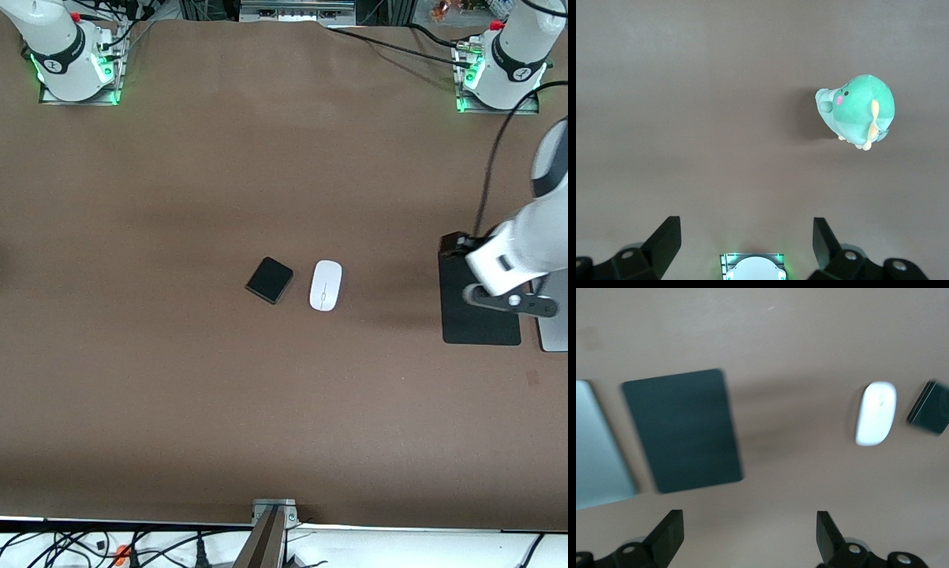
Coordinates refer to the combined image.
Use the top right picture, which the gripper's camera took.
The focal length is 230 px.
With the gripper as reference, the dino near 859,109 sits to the right.
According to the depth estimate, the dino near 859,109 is 37.8 centimetres from the camera.
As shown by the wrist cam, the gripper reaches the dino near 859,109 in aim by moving up.
